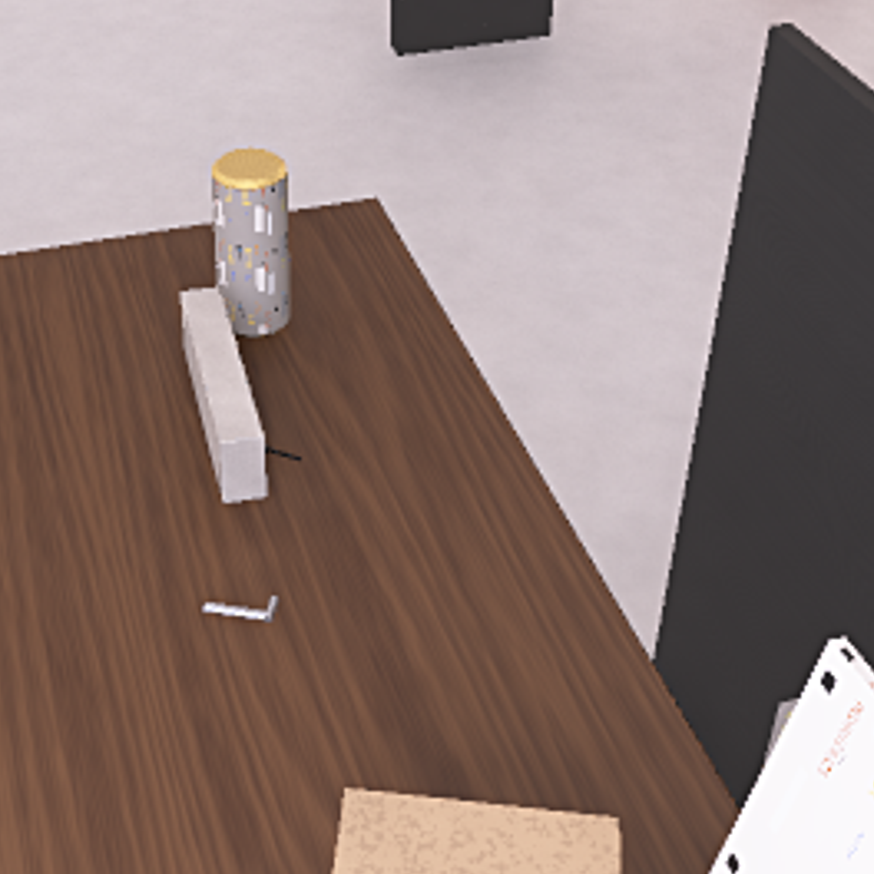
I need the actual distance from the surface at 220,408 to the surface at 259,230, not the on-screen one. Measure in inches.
approximately 6.0 inches
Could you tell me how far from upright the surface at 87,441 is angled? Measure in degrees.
approximately 90 deg
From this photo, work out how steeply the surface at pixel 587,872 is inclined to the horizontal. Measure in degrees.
approximately 0 deg
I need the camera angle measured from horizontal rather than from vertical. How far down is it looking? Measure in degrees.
approximately 40 deg
